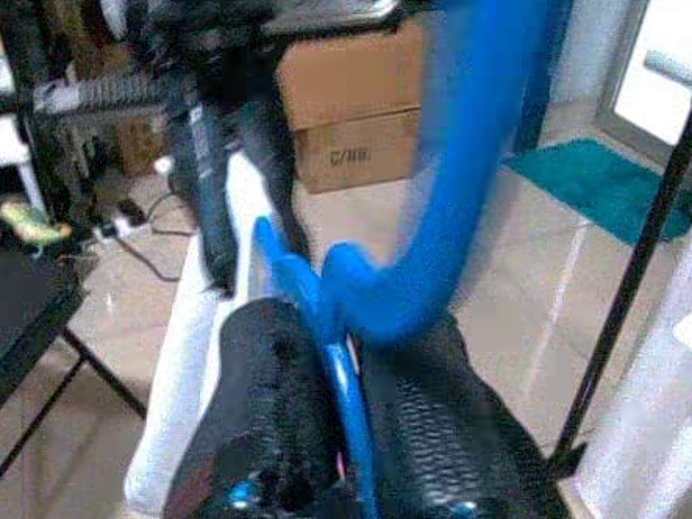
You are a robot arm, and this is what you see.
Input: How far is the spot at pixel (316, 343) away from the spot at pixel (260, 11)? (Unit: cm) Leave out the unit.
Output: 14
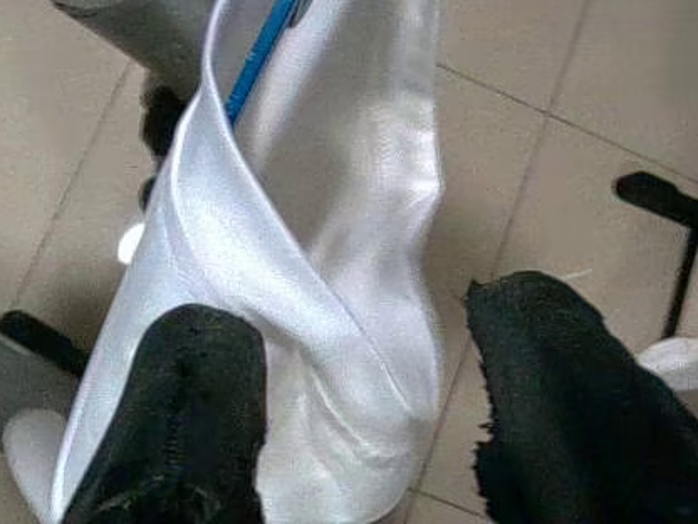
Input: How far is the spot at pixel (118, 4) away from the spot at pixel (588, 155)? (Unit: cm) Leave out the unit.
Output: 75
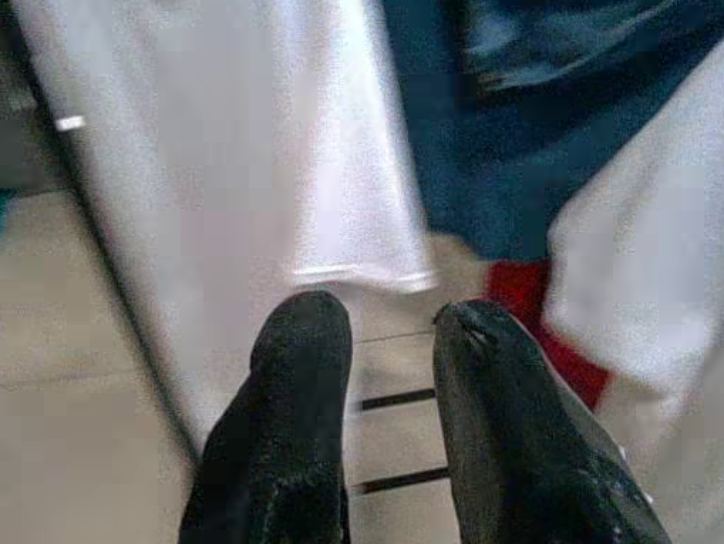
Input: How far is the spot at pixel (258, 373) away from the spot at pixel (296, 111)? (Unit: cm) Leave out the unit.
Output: 37
